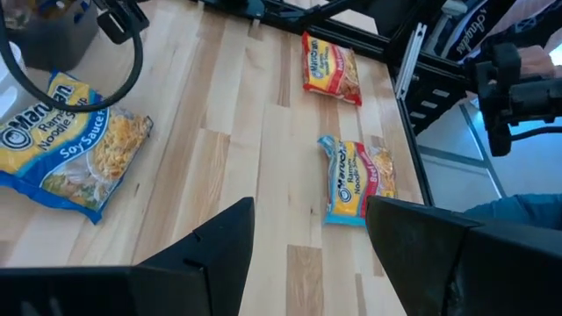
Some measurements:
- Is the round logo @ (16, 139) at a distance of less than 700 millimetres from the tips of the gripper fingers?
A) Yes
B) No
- A
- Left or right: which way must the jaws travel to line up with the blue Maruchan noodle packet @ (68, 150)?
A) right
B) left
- B
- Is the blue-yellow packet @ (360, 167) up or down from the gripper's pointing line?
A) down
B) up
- A
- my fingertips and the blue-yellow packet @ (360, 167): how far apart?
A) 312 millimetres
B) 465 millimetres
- A
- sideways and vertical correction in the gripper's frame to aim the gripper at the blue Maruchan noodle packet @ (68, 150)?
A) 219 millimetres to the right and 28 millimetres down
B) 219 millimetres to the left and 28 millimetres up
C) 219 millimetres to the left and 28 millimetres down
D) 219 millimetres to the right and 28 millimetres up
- C
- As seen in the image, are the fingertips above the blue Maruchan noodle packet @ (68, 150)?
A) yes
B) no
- B
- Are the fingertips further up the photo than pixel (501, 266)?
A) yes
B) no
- A
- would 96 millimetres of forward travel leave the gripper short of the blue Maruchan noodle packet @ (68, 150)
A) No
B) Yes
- B
